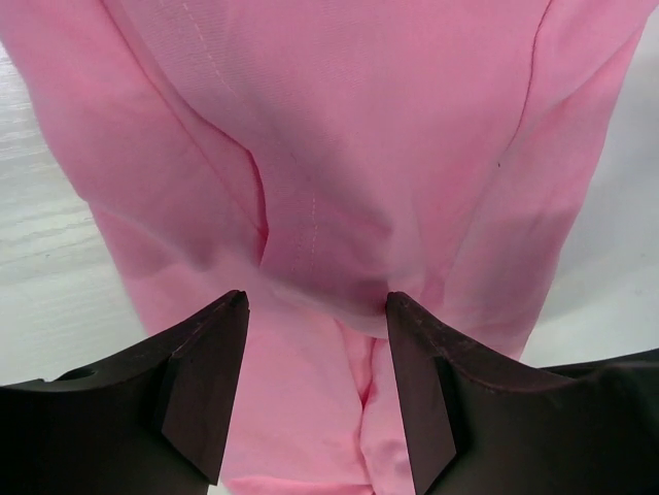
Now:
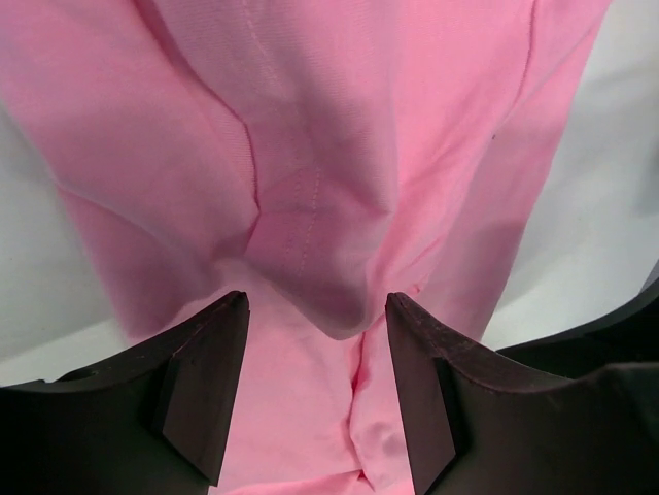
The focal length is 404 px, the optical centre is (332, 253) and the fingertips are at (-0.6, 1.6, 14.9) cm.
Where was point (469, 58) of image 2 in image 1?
[462, 89]
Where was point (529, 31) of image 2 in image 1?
[531, 61]
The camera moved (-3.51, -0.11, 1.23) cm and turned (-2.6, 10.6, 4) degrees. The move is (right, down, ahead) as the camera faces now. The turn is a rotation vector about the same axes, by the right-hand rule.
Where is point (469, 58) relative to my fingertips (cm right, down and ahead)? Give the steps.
In image 1: (462, 89)
Lens distortion: small
Corrected for the turn = (462, 89) rotated by (2.6, -10.6, -4) degrees = (373, 68)
Shift in x = 373 - 469 = -96 px
Pixels from centre = 373 - 332 = 41 px
Depth = (focal length * move right - pixels from centre * move ahead) / shift = (404 * (-3.51) - 41 * 1.23) / (-96) = (-1418.04 - 50.43) / (-96) = -1468.47 / (-96) = 15.3 cm
Right of the camera = (x - centre x) * depth / focal length = (469 - 332) * 15.3 / 404 = 5.2 cm
Down from the camera = (y - centre y) * depth / focal length = (58 - 253) * 15.3 / 404 = -7.4 cm
Offset = (right, down, depth) - fingertips = (5.2, -7.4, 15.3) - (-0.6, 1.6, 14.9) = (5.8, -9.0, 0.4) cm
If I closed now, would that point be between the fingertips? no
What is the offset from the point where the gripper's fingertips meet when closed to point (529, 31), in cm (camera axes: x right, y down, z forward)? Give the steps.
In image 1: (531, 61)
Lens distortion: small
Corrected for the turn = (531, 61) rotated by (2.6, -10.6, -4) degrees = (435, 41)
Shift in x = 435 - 529 = -94 px
Pixels from centre = 435 - 332 = 103 px
Depth = (focal length * move right - pixels from centre * move ahead) / shift = (404 * (-3.51) - 103 * 1.23) / (-94) = (-1418.04 - 126.69) / (-94) = -1544.73 / (-94) = 16.4 cm
Right of the camera ~ 8.2 cm
Down from the camera ~ -9.1 cm
Offset = (right, down, depth) - fingertips = (8.2, -9.1, 16.4) - (-0.6, 1.6, 14.9) = (8.8, -10.7, 1.5) cm
If I closed now, would that point be between the fingertips? no
